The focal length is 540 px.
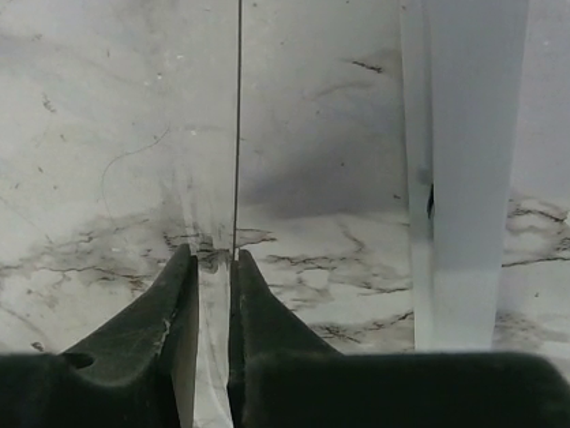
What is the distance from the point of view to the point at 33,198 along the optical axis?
18.1 cm

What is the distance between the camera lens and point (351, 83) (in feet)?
0.400

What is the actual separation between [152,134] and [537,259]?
109 millimetres

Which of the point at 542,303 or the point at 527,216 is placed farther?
the point at 542,303

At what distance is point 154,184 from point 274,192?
38 millimetres

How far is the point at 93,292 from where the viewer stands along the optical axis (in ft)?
0.706

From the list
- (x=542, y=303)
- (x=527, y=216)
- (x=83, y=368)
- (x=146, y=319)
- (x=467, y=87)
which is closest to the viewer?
(x=83, y=368)

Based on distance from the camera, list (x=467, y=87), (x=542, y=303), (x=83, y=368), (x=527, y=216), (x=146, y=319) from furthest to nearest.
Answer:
(x=542, y=303) → (x=527, y=216) → (x=467, y=87) → (x=146, y=319) → (x=83, y=368)

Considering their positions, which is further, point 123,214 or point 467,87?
point 123,214

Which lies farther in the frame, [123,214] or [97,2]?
[123,214]

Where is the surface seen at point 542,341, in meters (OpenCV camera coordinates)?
(0.077, 0.038, 0.168)

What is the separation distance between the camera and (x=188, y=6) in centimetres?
11.7

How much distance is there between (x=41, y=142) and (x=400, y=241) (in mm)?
112

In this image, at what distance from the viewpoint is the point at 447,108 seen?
0.119 metres

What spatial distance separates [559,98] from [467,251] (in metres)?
0.049

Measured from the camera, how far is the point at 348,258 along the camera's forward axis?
16.3cm

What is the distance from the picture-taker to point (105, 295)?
0.214 m

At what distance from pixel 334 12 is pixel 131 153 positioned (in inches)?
2.92

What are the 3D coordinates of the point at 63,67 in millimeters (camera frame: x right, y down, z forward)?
(-60, -39, 138)

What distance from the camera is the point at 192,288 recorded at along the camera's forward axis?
0.125m

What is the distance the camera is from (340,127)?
13.1 cm

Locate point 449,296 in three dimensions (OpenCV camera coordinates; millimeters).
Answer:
(48, 24, 162)

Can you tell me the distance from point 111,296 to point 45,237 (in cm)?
3.6
